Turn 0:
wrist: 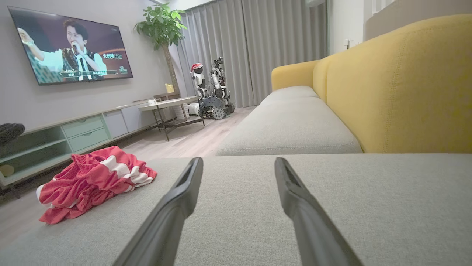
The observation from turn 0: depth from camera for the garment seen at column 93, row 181 388 mm
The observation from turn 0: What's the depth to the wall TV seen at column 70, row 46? 1953 mm
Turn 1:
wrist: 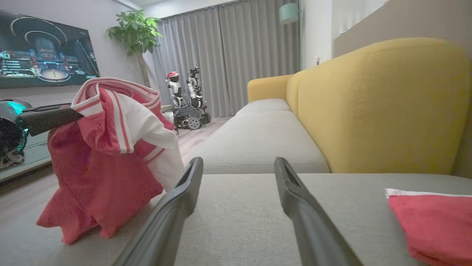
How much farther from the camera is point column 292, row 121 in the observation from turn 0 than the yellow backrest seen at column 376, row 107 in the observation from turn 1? 378 mm
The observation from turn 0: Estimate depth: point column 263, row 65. 3576 mm
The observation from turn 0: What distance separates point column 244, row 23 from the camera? 3401 mm
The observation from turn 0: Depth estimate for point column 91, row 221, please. 361 mm
